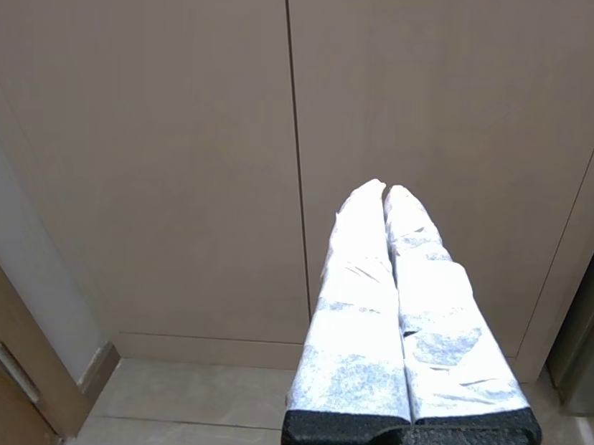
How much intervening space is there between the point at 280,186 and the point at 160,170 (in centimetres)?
18.8

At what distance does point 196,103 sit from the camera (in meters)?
0.67

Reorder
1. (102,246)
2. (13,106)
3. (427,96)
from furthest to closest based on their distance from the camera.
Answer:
1. (102,246)
2. (13,106)
3. (427,96)

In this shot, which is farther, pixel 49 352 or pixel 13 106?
pixel 49 352

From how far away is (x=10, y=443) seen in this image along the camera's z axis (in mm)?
815

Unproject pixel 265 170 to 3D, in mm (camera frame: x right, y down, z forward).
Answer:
(-47, -79, 716)

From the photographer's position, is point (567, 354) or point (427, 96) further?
point (567, 354)

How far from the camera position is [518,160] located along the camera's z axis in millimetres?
629

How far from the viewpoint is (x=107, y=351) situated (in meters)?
1.05

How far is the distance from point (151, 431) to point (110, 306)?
0.26 m

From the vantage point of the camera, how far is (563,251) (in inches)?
27.85

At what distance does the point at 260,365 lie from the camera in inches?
40.18

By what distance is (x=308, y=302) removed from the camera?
0.88 metres

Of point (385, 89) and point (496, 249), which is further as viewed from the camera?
point (496, 249)

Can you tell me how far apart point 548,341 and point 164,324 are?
761mm

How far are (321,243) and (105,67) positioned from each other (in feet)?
1.33

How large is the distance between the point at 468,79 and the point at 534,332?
0.52 metres

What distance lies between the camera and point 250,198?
0.75 m

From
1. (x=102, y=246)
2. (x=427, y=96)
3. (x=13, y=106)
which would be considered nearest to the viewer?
(x=427, y=96)

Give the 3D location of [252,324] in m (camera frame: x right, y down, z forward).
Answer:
(-0.088, 0.206, 0.946)

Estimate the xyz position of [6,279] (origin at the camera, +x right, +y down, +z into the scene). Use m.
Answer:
(-0.454, 0.091, 0.775)

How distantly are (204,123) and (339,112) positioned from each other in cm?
19.5

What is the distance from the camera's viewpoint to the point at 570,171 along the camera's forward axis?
0.62 m
